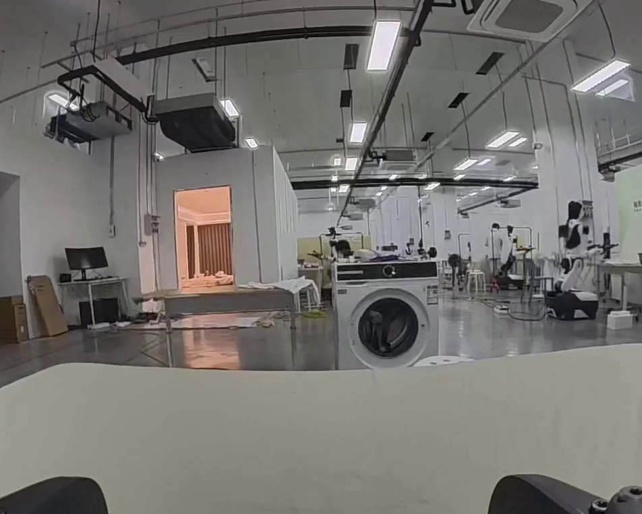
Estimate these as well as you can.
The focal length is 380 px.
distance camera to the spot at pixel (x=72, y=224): 5.5 m.
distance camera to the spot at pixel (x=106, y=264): 5.7 m.
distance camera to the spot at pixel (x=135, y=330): 5.2 m.
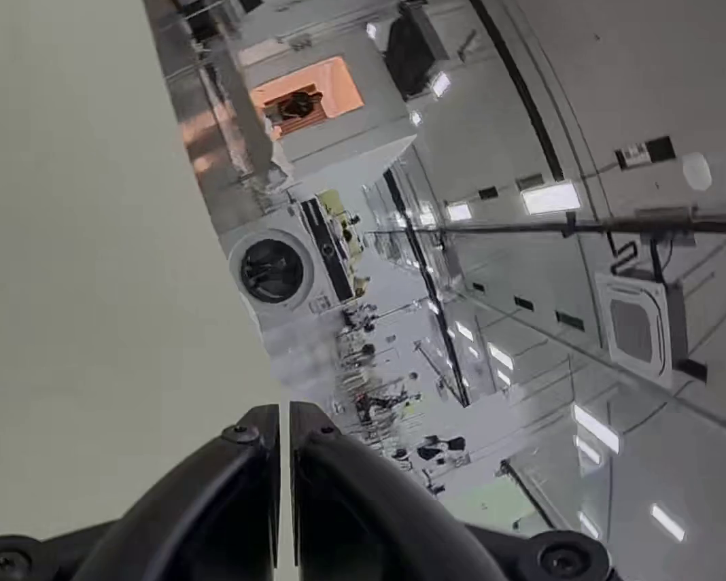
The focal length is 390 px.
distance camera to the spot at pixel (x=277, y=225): 2.0 m.
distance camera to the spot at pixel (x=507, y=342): 9.0 m.
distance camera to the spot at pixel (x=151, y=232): 0.5 m.
